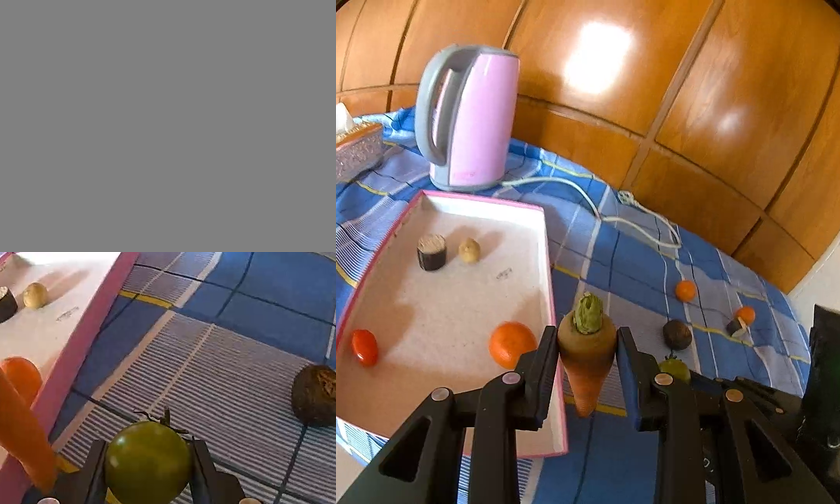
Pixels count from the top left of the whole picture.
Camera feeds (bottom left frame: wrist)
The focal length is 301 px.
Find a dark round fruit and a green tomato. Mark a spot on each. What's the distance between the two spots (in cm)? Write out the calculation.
Dark round fruit: at (322, 397), depth ~ 15.4 cm
Green tomato: at (148, 471), depth ~ 9.7 cm
Gap across the image ~ 10.3 cm
Depth gap = 15.4 - 9.7 = 5.7 cm
Total distance = sqrt(gap across the image**2 + depth gap**2) = sqrt(10.3**2 + 5.7**2) = 11.8 cm
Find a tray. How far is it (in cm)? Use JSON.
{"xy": [101, 315], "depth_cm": 24.4}
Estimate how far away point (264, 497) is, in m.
0.141
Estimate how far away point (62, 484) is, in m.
0.089
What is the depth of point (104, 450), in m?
0.111
